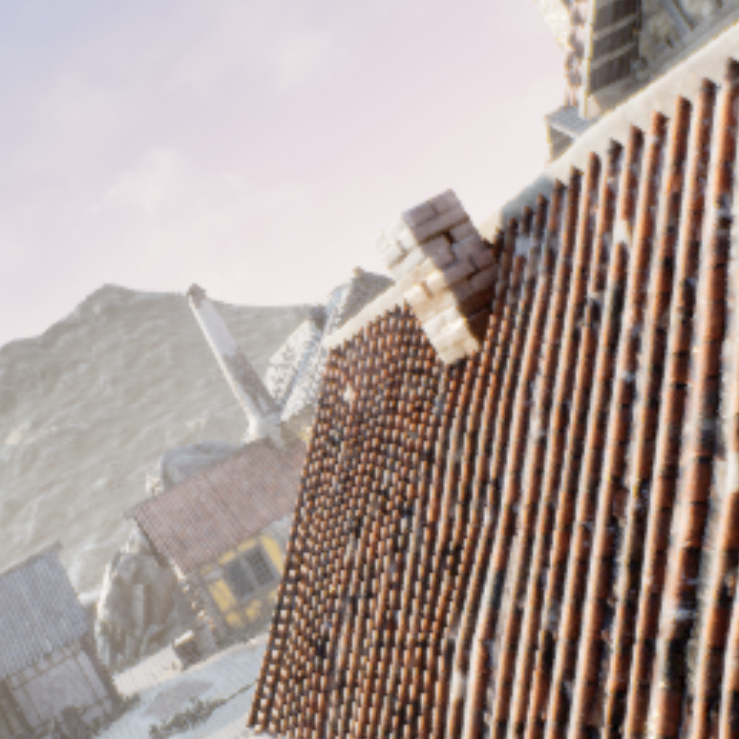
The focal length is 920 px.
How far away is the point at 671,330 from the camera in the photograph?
216 inches

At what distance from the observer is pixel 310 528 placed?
30.3 ft

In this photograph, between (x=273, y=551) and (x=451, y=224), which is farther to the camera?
(x=273, y=551)

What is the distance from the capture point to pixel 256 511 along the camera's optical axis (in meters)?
32.6

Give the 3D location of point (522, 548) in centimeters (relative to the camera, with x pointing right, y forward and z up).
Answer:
(88, 598, -114)

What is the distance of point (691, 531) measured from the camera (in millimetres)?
4805

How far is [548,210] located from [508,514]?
2.36 metres

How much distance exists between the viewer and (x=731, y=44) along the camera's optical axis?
232 inches

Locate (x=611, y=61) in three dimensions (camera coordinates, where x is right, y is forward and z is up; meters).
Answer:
(2.83, 12.94, 3.80)

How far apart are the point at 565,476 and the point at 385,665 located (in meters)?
2.19

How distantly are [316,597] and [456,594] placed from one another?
95.5 inches

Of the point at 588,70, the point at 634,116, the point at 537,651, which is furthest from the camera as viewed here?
the point at 588,70

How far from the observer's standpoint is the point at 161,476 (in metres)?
41.0

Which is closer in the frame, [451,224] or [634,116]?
[634,116]

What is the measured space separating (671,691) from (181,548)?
93.7 feet

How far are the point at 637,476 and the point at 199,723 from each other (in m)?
19.9

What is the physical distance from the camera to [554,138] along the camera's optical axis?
3212cm

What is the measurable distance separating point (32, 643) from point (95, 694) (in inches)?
111

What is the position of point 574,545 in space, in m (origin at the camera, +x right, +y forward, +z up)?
(1.08, 5.49, -1.02)

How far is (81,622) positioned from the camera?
1132 inches

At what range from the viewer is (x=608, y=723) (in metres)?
4.80

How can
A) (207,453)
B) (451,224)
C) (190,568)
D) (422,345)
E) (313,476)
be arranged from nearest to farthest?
1. (451,224)
2. (422,345)
3. (313,476)
4. (190,568)
5. (207,453)
